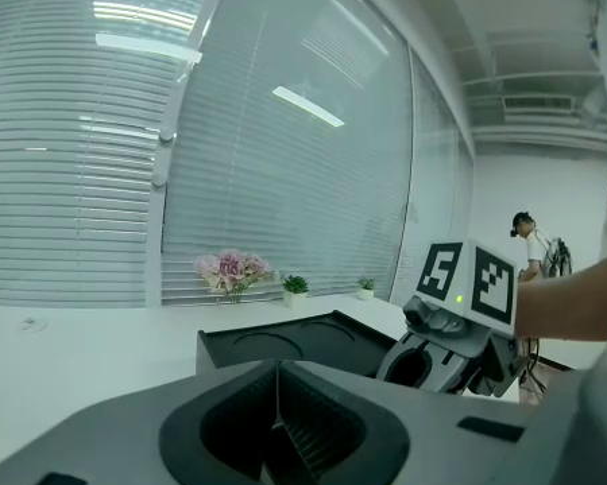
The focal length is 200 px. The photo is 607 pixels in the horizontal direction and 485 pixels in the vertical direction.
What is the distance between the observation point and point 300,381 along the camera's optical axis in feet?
0.265

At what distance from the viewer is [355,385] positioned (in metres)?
0.073

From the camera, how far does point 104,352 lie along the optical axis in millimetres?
182

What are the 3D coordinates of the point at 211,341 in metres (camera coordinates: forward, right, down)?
(0.194, -0.101, 0.111)

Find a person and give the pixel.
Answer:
(529, 233)

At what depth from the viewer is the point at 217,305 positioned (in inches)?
17.62

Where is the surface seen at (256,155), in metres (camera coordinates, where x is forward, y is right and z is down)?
(0.500, -0.114, -0.227)

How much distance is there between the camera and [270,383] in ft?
0.284

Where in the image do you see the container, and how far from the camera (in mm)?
[296, 342], 246 mm

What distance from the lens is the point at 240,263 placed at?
43.8 cm

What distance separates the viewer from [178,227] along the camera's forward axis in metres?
0.396

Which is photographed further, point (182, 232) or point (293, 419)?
point (182, 232)

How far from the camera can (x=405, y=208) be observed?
104.9cm

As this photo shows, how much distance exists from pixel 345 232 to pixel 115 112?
747 mm

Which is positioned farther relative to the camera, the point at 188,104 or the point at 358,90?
the point at 358,90

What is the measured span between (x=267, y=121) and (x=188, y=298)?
0.500 m

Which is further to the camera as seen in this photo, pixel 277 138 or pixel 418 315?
pixel 277 138

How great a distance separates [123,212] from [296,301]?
46.3 cm

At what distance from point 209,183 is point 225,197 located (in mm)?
50
